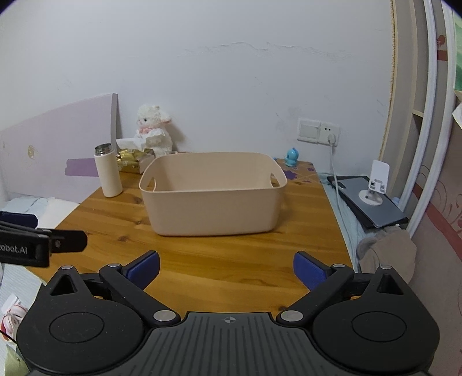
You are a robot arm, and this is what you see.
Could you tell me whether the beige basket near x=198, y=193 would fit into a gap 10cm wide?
no

